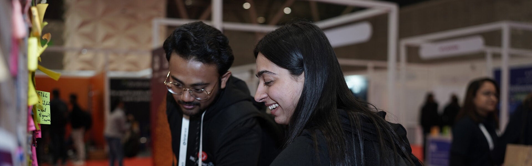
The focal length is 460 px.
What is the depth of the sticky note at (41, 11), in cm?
88.6
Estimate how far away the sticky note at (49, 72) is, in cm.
93.8
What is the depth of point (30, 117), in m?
0.82
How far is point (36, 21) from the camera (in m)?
0.80
